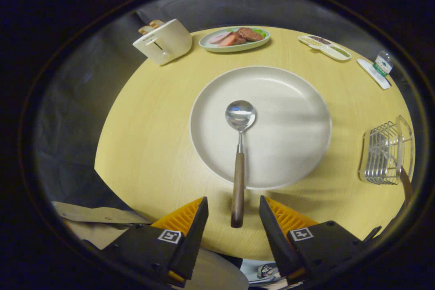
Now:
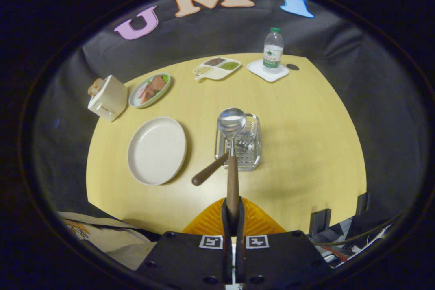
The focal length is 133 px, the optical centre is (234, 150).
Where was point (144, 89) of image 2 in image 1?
[227, 36]
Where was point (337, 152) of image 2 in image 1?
out of view
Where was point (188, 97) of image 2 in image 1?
[304, 61]
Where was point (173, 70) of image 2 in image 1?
[266, 30]
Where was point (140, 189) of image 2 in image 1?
[197, 179]
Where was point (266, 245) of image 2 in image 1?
on the gripper
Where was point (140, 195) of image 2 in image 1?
[194, 189]
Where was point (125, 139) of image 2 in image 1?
[181, 88]
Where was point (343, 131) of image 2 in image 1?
out of view
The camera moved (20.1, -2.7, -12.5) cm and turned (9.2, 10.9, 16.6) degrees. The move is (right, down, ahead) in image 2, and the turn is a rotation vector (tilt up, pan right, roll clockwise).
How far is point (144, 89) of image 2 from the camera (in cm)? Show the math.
Match in image 1: (227, 36)
Lens distortion: too large to triangulate
Estimated depth ≈ 40.4 cm
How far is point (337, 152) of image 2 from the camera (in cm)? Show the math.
Match in image 1: out of view, so can't triangulate
Estimated depth ≈ 29.9 cm
